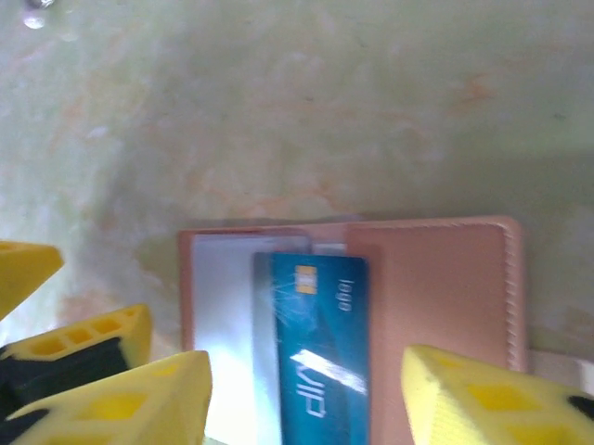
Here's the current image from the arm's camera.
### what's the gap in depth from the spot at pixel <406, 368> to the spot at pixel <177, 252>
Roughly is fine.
0.11 m.

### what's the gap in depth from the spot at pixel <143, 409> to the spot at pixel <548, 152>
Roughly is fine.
0.04 m.

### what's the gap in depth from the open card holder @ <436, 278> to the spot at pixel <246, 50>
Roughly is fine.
0.05 m.

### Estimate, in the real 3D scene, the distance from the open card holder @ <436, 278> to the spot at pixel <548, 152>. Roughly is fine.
0.05 m.

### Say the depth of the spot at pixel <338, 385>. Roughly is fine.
0.14 m.

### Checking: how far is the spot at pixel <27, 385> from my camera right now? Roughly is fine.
0.12 m.

